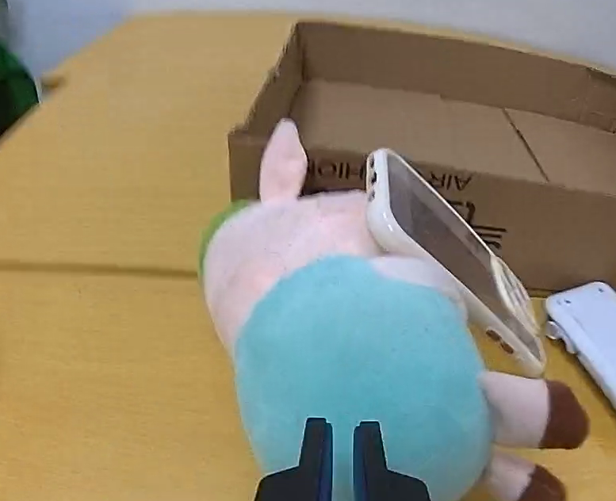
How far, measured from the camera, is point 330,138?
0.44 meters

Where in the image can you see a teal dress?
(353, 357)

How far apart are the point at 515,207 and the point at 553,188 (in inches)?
1.00

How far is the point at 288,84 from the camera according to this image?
0.44 metres

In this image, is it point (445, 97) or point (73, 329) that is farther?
point (445, 97)

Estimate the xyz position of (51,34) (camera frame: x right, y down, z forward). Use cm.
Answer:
(-58.9, -50.5, 92.4)

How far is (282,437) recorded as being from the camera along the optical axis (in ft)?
0.49

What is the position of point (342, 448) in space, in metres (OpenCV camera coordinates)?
(0.010, 0.061, 0.141)

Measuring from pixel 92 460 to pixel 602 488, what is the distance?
10.46 inches

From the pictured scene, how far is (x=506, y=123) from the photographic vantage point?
0.51m

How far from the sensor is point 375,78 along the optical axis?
0.53 metres

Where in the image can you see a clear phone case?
(457, 254)

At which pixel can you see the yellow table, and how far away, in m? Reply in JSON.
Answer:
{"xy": [59, 357], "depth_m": 0.252}

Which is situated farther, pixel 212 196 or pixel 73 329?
pixel 212 196

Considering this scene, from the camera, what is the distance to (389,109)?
0.50 m

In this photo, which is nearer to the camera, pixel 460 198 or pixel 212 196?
pixel 460 198

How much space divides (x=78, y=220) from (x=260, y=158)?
0.18m

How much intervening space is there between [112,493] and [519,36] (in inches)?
42.37

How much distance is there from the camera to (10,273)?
0.991 feet

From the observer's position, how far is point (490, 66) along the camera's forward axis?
1.616ft

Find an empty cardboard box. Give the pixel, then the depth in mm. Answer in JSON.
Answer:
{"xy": [463, 144], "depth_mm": 453}
